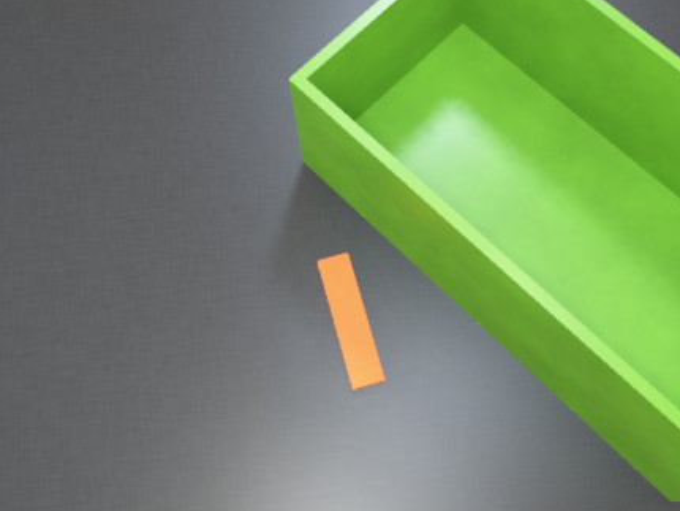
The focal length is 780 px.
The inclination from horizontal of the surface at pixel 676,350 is 0°.
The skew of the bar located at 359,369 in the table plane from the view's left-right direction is 75°.
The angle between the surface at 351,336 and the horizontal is 0°.
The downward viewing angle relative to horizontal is 73°.
